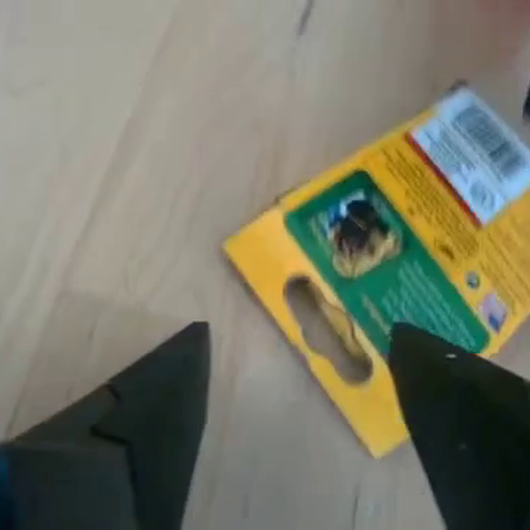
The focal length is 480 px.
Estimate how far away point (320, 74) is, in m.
0.163
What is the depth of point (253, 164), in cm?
14.1
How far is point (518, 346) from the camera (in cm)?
15.1
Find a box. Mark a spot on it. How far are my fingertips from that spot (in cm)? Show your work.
Where the fingertips would meet: pixel (307, 343), depth ≈ 10.9 cm
Box: pixel (432, 236), depth ≈ 13.9 cm
Forward = object depth - fingertip depth = 13.9 - 10.9 = 3.0 cm
Right of the fingertips ≈ 3.9 cm
Down from the fingertips ≈ -2.6 cm
Straight-line distance = √(forward² + right² + down²) = √(3.0² + 3.9² + (-2.6)²) = 5.6 cm
